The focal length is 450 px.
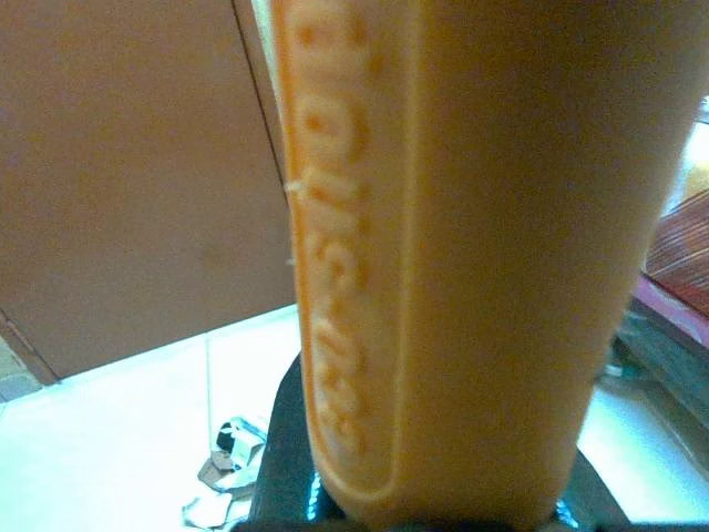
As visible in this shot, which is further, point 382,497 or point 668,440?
point 668,440

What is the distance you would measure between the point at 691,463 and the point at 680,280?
0.350 metres

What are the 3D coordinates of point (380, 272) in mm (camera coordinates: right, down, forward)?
(3, 1, 52)

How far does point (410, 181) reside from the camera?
0.150ft

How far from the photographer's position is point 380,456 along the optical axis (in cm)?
6.2

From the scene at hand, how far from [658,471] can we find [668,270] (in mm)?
365

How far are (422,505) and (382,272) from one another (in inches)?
1.36

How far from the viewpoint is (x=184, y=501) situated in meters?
0.871

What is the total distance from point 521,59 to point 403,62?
1.0 cm

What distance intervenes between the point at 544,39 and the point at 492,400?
0.127ft

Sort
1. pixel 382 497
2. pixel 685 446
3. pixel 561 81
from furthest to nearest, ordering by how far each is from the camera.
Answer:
pixel 685 446, pixel 382 497, pixel 561 81

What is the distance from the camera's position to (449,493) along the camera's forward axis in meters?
0.060

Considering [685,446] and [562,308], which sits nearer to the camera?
[562,308]

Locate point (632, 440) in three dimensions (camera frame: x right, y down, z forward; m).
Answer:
(0.504, 0.324, 0.825)

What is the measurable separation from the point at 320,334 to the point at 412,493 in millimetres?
25

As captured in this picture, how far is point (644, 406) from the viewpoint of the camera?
86.0 cm

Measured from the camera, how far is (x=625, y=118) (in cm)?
4.1

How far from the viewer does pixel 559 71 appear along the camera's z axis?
0.039 metres

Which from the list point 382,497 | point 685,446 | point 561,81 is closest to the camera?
point 561,81

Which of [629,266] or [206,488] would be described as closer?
[629,266]

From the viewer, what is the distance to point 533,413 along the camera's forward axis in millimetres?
55

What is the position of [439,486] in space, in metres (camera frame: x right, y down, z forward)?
(0.011, 0.030, 0.060)

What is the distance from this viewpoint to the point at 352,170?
1.94 inches
